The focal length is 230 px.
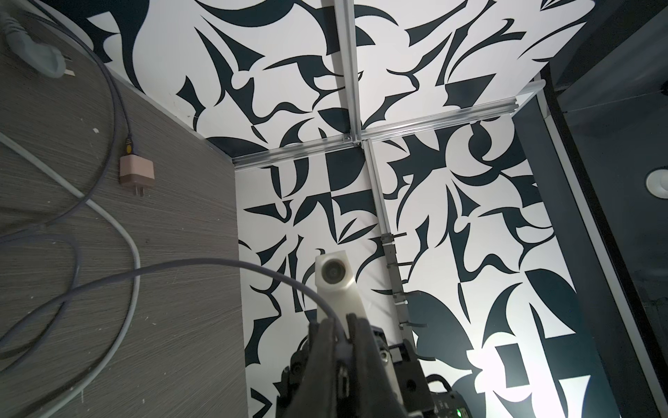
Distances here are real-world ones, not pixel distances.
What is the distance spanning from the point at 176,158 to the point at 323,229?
43.0 cm

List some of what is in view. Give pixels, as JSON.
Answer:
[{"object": "thin grey charging cable", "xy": [217, 262]}]

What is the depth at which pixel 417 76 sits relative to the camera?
58.7 cm

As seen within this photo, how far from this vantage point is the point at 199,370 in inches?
18.50

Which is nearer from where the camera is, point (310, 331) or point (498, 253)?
point (310, 331)

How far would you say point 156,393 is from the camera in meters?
0.374

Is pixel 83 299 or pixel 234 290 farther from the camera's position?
pixel 234 290

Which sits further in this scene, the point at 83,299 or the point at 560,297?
the point at 560,297

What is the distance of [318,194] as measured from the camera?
30.86 inches

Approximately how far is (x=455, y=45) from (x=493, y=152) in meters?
0.377

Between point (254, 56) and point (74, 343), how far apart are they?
0.491 meters

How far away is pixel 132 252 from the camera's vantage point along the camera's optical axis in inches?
14.77

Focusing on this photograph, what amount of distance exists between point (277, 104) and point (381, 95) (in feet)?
0.903

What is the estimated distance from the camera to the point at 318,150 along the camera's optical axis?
0.807 metres

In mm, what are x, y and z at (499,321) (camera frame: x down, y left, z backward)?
(315, -443, -651)

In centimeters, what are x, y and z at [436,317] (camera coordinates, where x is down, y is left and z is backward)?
(31.2, -27.6, -66.7)

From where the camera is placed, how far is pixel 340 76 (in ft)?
1.807

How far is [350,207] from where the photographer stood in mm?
762
